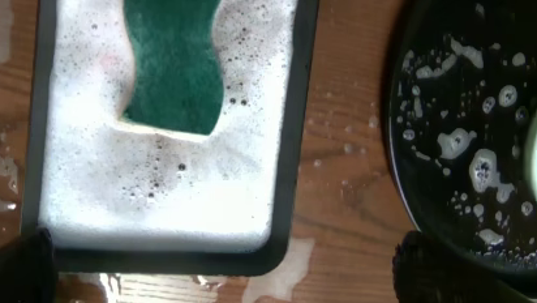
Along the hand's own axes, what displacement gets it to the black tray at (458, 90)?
right: 202 mm / down: 80 mm / forward: 263 mm
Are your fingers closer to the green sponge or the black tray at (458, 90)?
the green sponge
